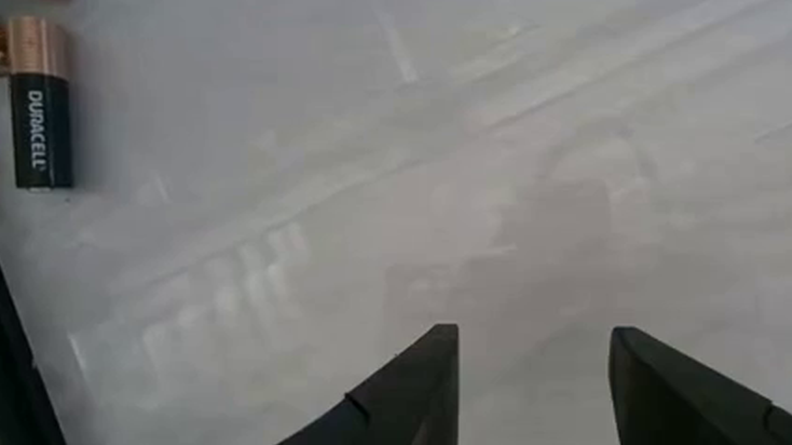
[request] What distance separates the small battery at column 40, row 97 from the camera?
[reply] Around 17.3 centimeters.
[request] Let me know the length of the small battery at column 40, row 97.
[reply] It measures roughly 4.9 centimeters.
